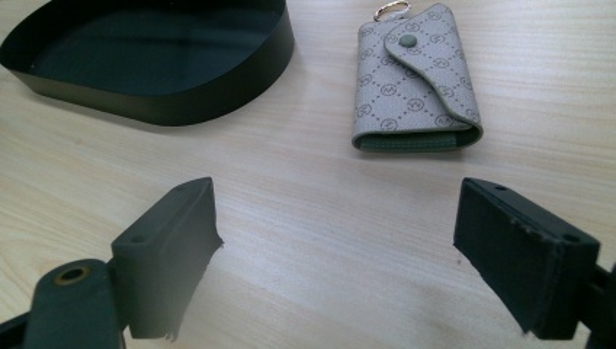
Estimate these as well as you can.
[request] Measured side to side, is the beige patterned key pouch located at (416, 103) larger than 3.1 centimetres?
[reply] yes
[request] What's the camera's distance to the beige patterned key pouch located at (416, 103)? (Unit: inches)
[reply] 6.6
